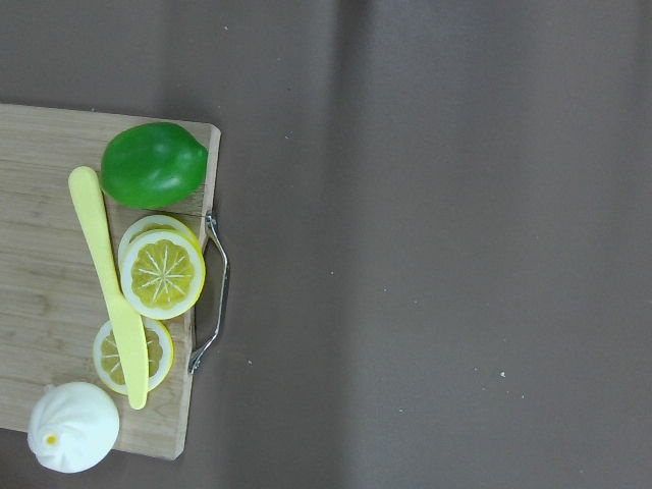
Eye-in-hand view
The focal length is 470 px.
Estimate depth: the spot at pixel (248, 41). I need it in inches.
Approx. 13.4 inches
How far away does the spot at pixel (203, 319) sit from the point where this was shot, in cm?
Approx. 34.3 centimetres
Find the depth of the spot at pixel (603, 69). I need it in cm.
Approx. 31.3 centimetres
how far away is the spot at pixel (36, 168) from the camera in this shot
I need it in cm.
Approx. 34.2 centimetres
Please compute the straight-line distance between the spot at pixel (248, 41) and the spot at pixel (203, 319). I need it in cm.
Approx. 20.4 centimetres
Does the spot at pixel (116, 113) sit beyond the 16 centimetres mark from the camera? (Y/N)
Y
